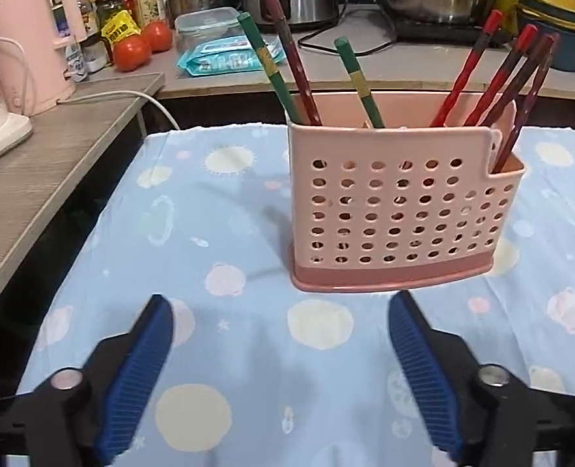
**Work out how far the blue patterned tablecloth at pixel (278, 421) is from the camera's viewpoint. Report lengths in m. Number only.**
0.247

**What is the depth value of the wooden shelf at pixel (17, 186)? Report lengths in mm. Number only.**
402

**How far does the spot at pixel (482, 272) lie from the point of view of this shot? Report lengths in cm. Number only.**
32.5

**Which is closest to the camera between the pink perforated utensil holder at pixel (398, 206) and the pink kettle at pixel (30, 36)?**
pink perforated utensil holder

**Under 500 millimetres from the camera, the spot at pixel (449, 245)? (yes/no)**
Yes.

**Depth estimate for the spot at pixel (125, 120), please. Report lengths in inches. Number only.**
20.7

